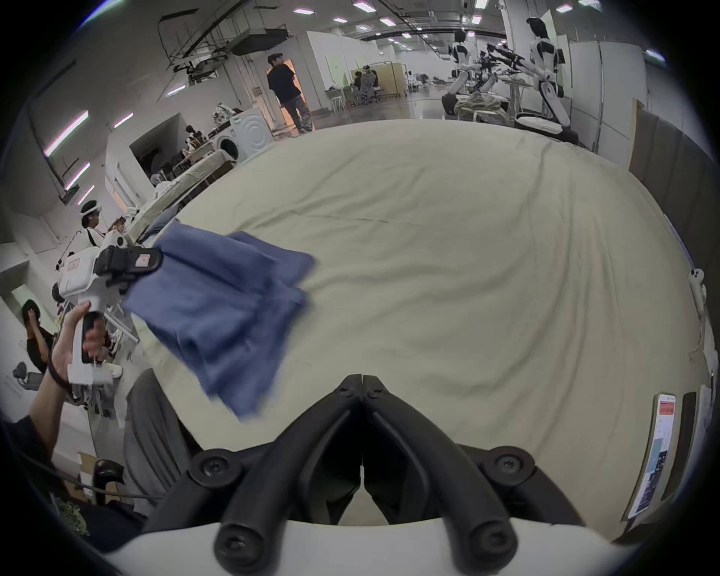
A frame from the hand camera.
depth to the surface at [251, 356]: 0.198 meters.
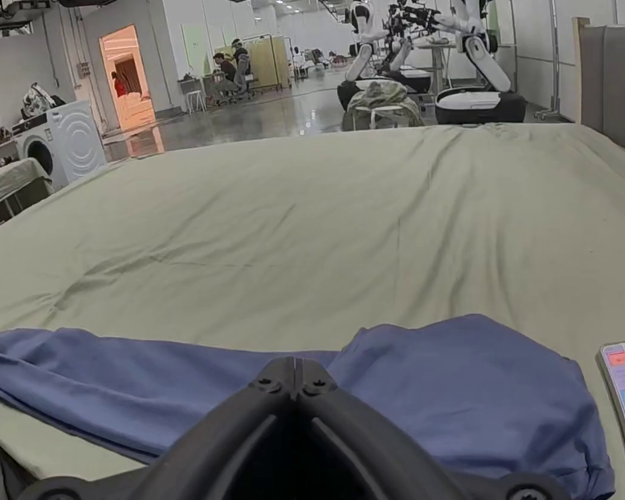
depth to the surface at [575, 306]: 0.319 meters.
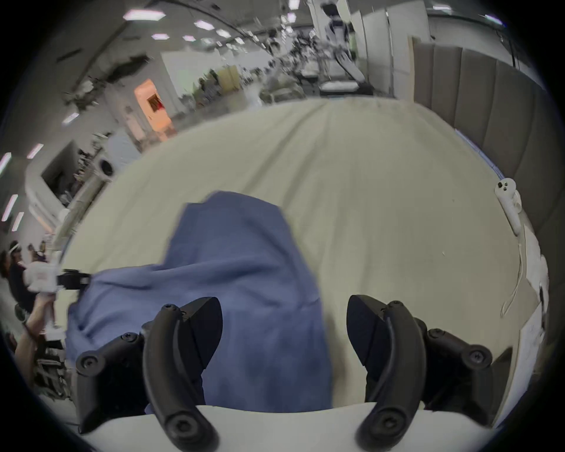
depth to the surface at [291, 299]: 0.148 meters.
